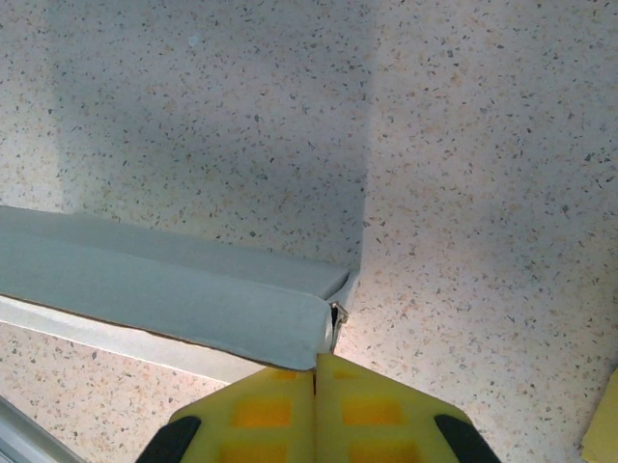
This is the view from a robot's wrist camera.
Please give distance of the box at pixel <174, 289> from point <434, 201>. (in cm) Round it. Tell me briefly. The segment joining the box at pixel <174, 289> and point <434, 201> has a length of 17 cm.
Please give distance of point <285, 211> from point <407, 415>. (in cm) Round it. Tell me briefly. The segment joining point <285, 211> and point <407, 415> has a length of 18 cm.
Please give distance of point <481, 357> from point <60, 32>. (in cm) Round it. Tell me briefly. The segment joining point <481, 357> and point <60, 32> has a length of 36 cm.
